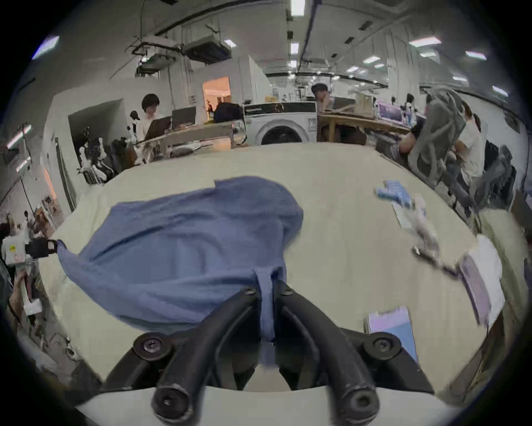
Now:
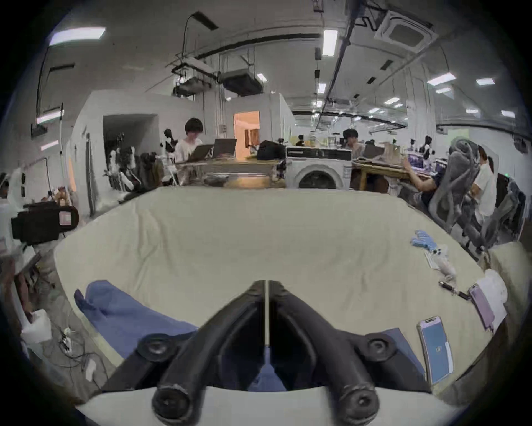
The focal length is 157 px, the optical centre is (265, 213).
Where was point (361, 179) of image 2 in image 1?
[329, 132]
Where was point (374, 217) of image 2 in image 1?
[333, 167]
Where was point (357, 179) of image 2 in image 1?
[326, 133]
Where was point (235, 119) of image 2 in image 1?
[204, 89]
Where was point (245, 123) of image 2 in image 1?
[214, 91]
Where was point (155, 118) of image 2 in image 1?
[121, 102]
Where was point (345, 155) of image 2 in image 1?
[308, 107]
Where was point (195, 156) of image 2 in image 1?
[152, 131]
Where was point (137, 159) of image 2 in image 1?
[108, 148]
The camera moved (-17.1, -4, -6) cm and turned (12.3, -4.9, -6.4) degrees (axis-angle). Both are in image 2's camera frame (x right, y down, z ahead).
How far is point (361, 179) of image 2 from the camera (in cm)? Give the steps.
Match in image 1: (329, 132)
Lens distortion: too large to triangulate
Depth by eye ≈ 124.3 cm
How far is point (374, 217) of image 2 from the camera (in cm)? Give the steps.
Match in image 1: (333, 167)
Lens distortion: too large to triangulate
Depth by eye ≈ 58.3 cm
